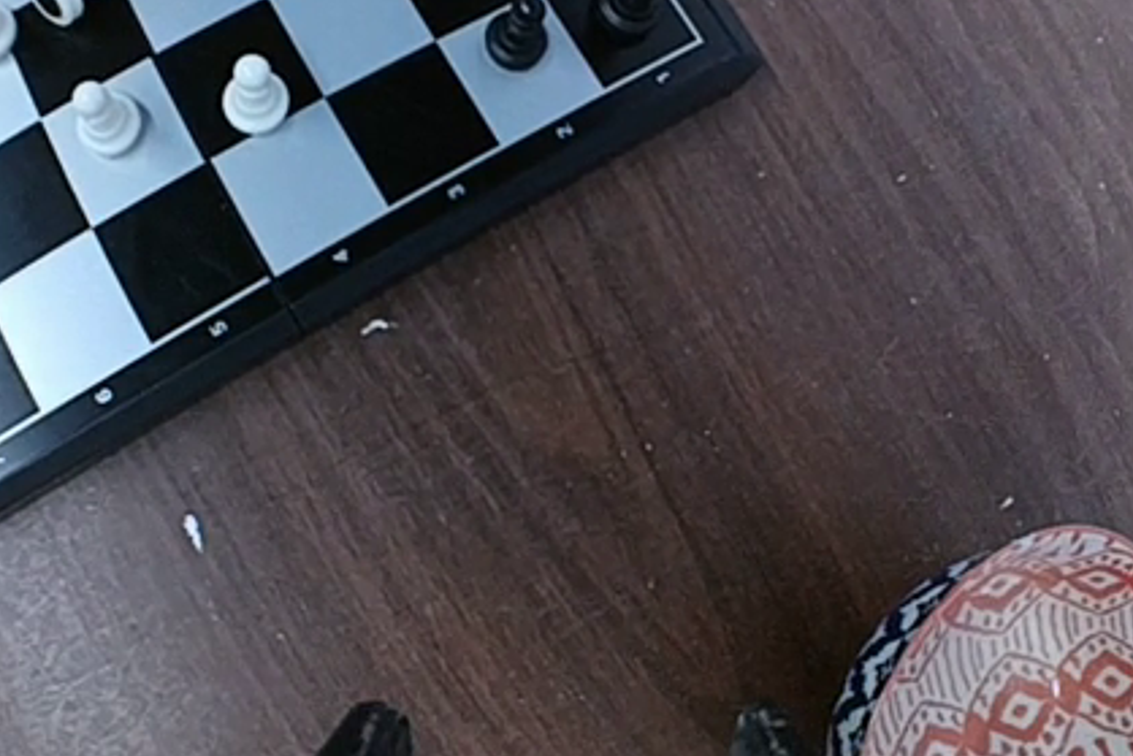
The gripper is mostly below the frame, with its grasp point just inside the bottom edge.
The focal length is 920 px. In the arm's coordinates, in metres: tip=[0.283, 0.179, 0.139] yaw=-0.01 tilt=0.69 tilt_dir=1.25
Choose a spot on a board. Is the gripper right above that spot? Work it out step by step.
Board: at (31, 296)
Where the gripper would land: (441, 595)
Error right in the picture ≈ -0.100 m
Error up in the picture ≈ 0.068 m
Picture right, in the arm's axes = (cos(yaw), sin(yaw)) = (cos(-0.01), sin(-0.01)) = (1.000, -0.010)
Picture up, in the arm's axes = (-sin(yaw), cos(yaw)) = (0.010, 1.000)
Move = error right * picture right + error up * picture up = -0.100 * (1.000, -0.010) + 0.068 * (0.010, 1.000) = (-0.099, 0.069) m
New position = tip + move = (0.283, 0.179) + (-0.099, 0.069) = (0.184, 0.248) m
Distance to move = sqrt((-0.099)^2 + 0.069^2) = 0.121 m
Lined up (within 0.02 m)? 0.121 >= 0.02, so no
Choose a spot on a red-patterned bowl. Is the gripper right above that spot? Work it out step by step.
Red-patterned bowl: at (1023, 743)
Where the gripper would land: (441, 595)
Error right in the picture ≈ 0.169 m
Error up in the picture ≈ -0.062 m
Picture right, in the arm's axes = (cos(yaw), sin(yaw)) = (cos(-0.01), sin(-0.01)) = (1.000, -0.010)
Picture up, in the arm's axes = (-sin(yaw), cos(yaw)) = (0.010, 1.000)
Move = error right * picture right + error up * picture up = 0.169 * (1.000, -0.010) + (-0.062) * (0.010, 1.000) = (0.168, -0.064) m
New position = tip + move = (0.283, 0.179) + (0.168, -0.064) = (0.451, 0.115) m
Distance to move = sqrt(0.168^2 + (-0.064)^2) = 0.180 m
Lined up (within 0.02 m)? 0.180 >= 0.02, so no
